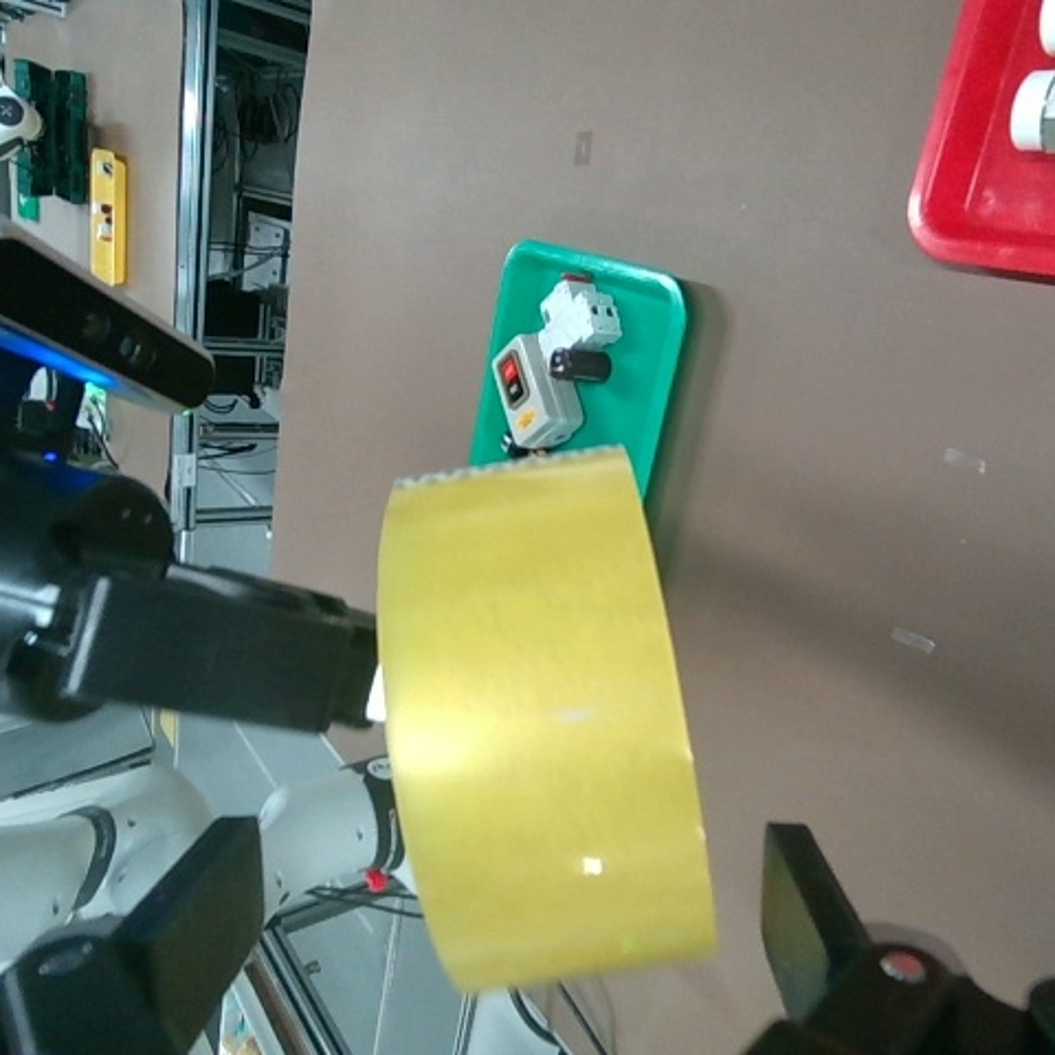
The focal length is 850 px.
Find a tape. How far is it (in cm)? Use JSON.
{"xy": [539, 704], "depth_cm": 14.8}
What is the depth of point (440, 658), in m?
0.15
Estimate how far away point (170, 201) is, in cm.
187.5
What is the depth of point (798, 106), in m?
0.62
